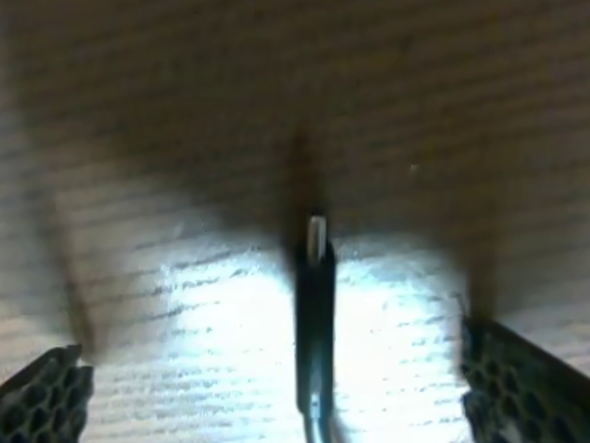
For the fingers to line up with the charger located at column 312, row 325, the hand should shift 1.0 cm to the right.
